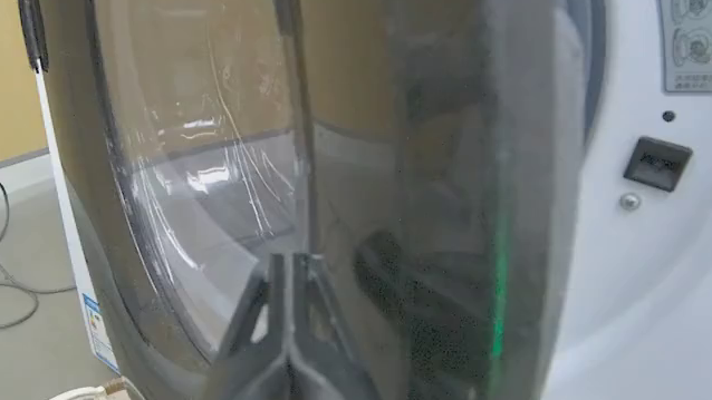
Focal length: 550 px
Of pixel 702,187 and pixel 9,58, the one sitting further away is pixel 9,58.
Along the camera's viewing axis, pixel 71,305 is 794 mm out.
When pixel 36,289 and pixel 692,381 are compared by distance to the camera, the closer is pixel 692,381.
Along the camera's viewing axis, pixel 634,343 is 276 mm out.
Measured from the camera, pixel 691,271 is 251 mm away.
